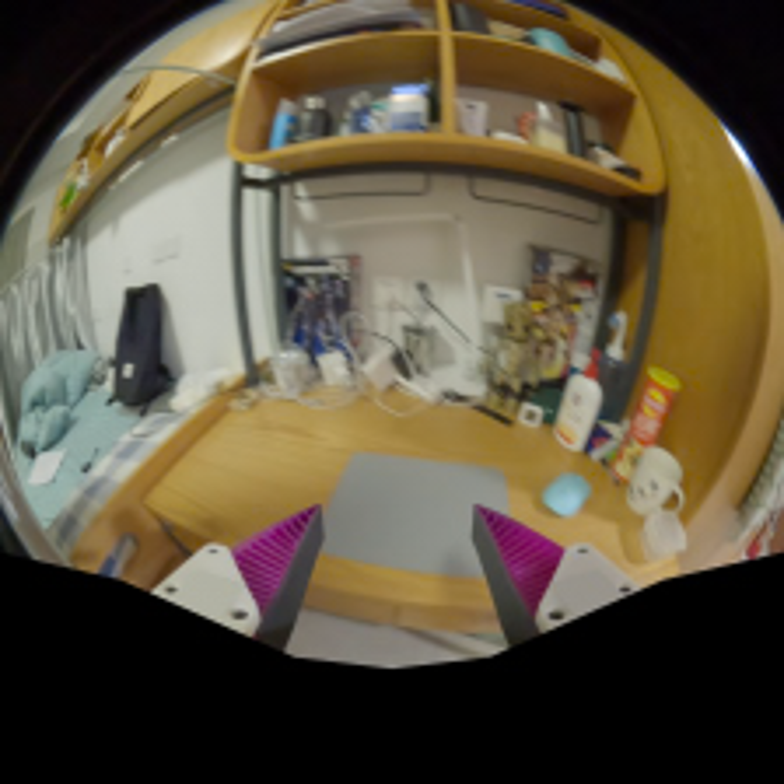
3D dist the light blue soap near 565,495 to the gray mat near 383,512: 0.279 meters.
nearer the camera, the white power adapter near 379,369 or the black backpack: The white power adapter.
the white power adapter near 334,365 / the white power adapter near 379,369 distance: 0.119 meters.
